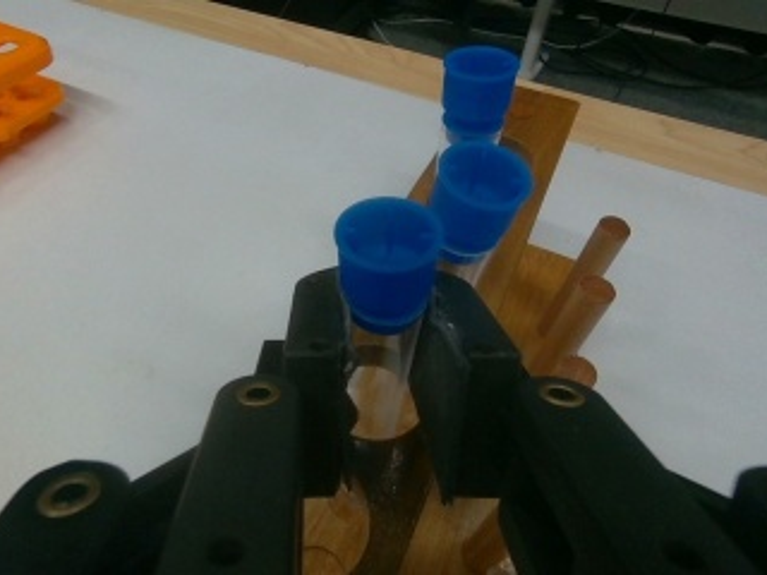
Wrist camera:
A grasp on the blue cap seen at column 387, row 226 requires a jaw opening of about 0.013 m.
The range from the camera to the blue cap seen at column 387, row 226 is 0.078 m.
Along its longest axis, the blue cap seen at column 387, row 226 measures 0.021 m.
